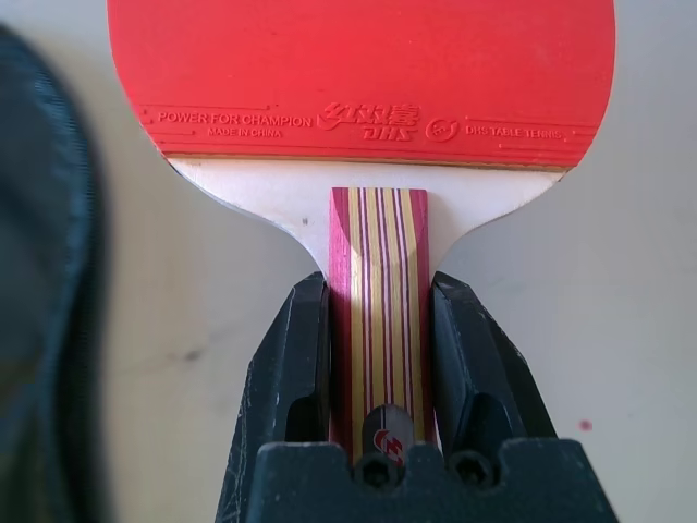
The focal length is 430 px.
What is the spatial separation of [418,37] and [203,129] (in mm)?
61

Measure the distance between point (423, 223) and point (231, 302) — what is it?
10.0cm

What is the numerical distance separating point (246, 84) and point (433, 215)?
0.059 metres

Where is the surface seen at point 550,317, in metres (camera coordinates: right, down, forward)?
(0.095, 0.026, 0.193)

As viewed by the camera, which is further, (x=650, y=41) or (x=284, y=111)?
(x=650, y=41)

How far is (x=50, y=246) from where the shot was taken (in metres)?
0.166

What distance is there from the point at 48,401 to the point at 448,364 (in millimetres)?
143

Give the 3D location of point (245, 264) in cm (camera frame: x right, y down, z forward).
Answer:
(-4.1, 0.1, 18.2)

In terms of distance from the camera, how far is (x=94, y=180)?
179mm

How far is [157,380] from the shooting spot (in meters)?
0.165

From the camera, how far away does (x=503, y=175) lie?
0.114 m

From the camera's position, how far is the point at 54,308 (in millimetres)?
160

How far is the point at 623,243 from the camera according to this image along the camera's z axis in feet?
0.684

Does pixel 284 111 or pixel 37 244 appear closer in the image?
pixel 284 111

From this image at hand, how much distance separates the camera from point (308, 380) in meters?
0.079

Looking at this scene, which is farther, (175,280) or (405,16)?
(175,280)

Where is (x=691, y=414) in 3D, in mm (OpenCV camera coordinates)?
(156, 68, 189)

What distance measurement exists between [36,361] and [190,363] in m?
0.053

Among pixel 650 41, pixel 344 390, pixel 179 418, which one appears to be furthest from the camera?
pixel 650 41

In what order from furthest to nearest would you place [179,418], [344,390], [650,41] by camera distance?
1. [650,41]
2. [179,418]
3. [344,390]

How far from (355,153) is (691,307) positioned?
0.195 metres

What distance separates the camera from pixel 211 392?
0.167m

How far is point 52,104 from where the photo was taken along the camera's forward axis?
0.185 m
